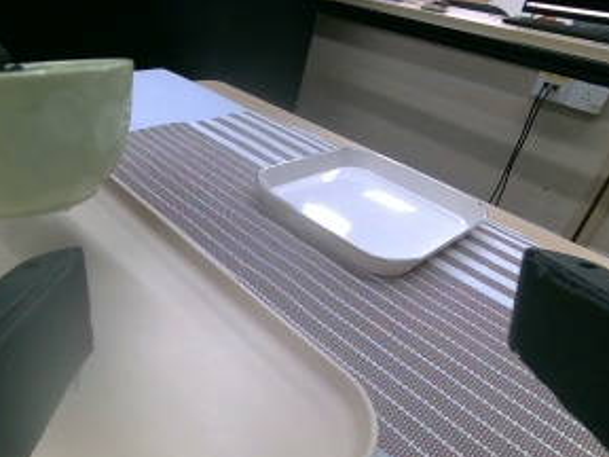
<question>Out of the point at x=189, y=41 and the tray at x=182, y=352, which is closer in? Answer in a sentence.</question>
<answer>That's the tray at x=182, y=352.</answer>
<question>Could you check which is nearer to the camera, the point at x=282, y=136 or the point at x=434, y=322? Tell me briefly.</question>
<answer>The point at x=434, y=322, it seems.</answer>
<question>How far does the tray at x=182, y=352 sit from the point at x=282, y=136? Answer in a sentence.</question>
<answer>It's about 33.0 cm.</answer>
